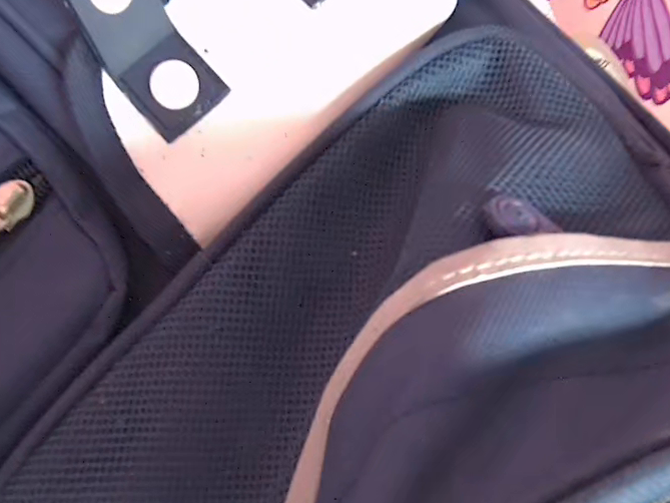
camera depth of point (x=52, y=157) (millimetres): 194
camera depth of point (x=216, y=255) (millimetres): 180
camera depth of point (x=429, y=313) (millimetres): 127
